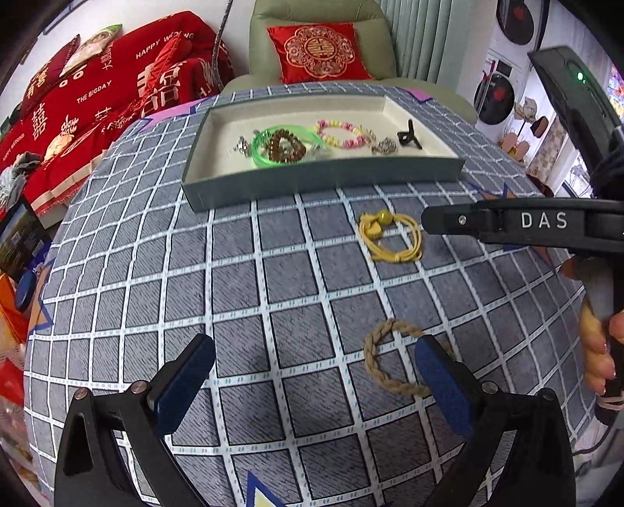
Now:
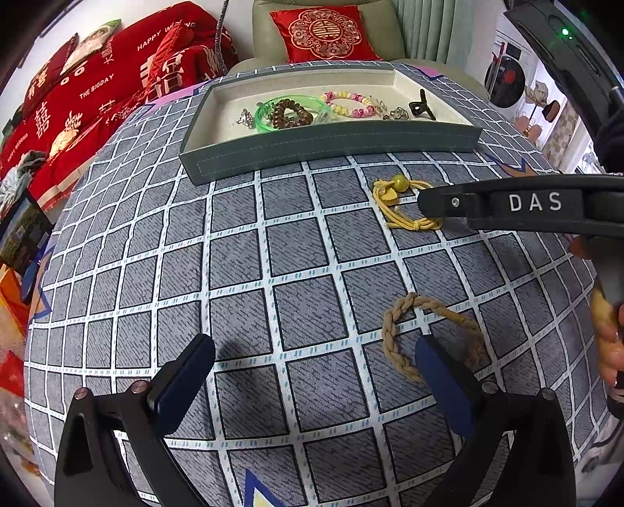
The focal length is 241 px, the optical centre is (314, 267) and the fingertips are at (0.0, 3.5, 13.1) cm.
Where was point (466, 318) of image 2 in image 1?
[440, 340]
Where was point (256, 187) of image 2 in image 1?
[253, 218]
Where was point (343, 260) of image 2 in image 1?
[331, 290]
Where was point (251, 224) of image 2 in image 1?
[249, 254]
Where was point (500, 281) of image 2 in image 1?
[473, 306]
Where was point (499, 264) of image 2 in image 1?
[473, 290]
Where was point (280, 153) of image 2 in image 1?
[274, 186]
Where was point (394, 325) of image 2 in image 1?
[374, 346]
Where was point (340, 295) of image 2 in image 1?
[328, 321]
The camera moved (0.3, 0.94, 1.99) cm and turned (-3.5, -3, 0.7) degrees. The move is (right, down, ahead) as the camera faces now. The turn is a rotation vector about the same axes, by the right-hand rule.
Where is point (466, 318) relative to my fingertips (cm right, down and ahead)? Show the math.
Same point in image 1: (440, 340)
Lens distortion: too large to triangulate
Depth ≈ 11.7 cm
Right of the camera ≈ 8.7 cm
Down from the camera ≈ 2.9 cm
Offset = (right, down, depth) - fingertips = (8.7, 2.9, 11.7) - (0.0, 3.5, 13.1) = (8.7, -0.6, -1.4) cm
Would closing now pinch that exact spot? no
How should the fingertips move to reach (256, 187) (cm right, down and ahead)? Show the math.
Same point in image 1: (253, 218)
Lens distortion: too large to triangulate
Depth ≈ 17.1 cm
Right of the camera ≈ -4.4 cm
Down from the camera ≈ -6.0 cm
Offset = (right, down, depth) - fingertips = (-4.4, -6.0, 17.1) - (0.0, 3.5, 13.1) = (-4.4, -9.5, 4.0) cm
Would closing now pinch that exact spot? no
